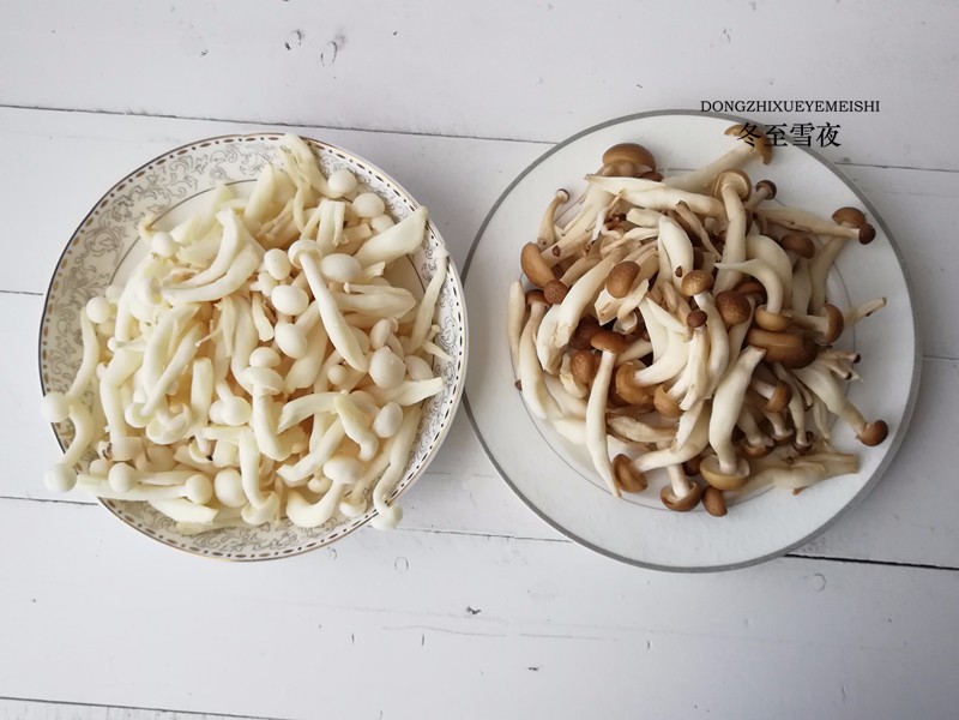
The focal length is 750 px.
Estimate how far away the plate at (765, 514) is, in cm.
35.8
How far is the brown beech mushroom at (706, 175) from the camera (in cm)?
35.2
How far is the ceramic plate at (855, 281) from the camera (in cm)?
35.8
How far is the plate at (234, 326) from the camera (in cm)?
35.3
